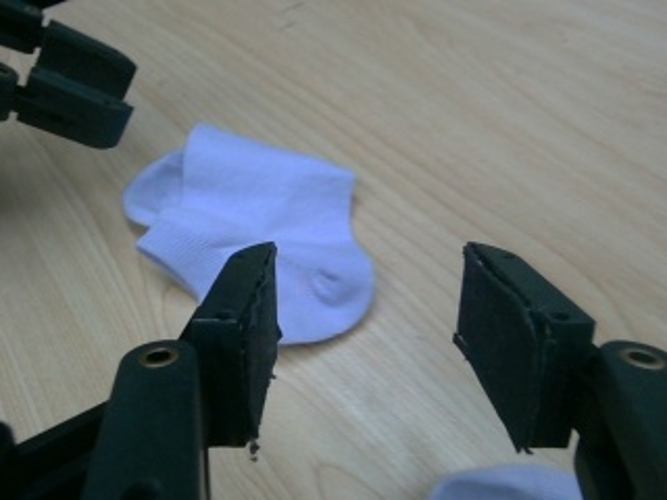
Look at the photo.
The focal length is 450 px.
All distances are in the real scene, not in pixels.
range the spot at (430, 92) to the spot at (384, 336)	15.8 cm
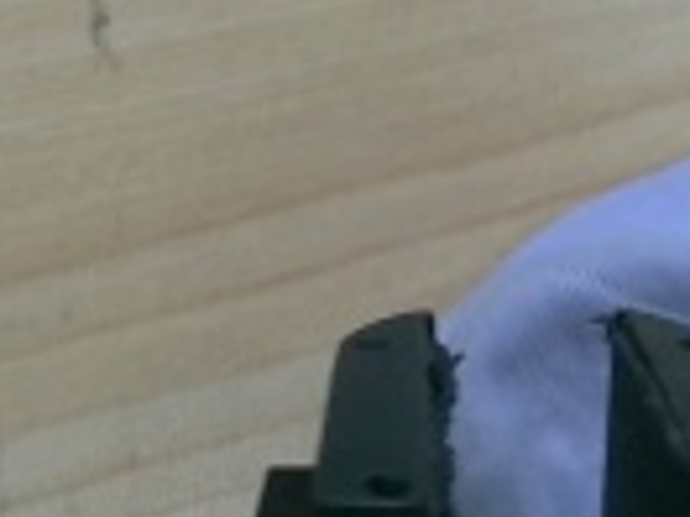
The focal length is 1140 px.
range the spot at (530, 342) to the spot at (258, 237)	4.5 cm
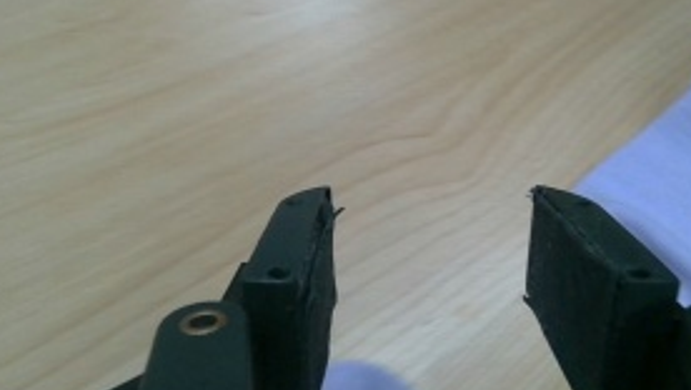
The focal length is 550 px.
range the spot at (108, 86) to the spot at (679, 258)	23.8 cm
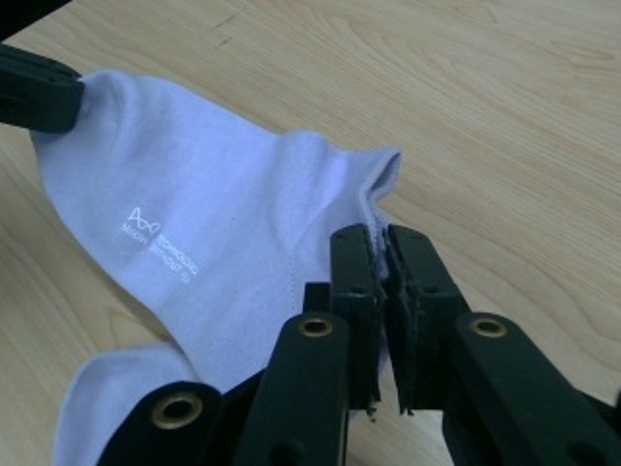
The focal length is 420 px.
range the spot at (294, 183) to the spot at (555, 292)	11.8 cm
